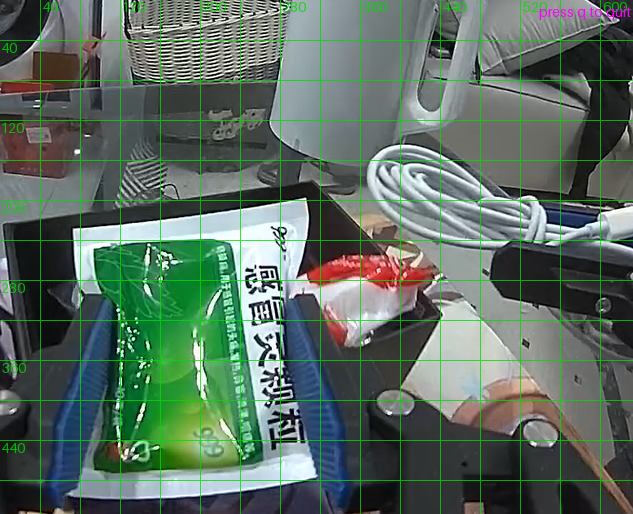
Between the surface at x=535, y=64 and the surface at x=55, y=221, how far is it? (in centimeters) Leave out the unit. 147.3
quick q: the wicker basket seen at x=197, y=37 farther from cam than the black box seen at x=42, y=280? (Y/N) Y
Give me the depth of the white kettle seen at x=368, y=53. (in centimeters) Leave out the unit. 42.0
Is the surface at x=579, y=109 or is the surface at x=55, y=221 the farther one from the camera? surface at x=579, y=109
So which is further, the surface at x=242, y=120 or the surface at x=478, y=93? surface at x=478, y=93
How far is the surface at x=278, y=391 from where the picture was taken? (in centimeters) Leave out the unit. 12.0
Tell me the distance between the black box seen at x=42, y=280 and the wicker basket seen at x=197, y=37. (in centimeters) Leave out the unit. 87.3
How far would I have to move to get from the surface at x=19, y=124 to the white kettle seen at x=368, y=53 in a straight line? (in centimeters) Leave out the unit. 36.0
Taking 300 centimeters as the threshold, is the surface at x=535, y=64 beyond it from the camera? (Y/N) N
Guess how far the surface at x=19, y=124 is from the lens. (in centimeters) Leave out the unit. 43.7
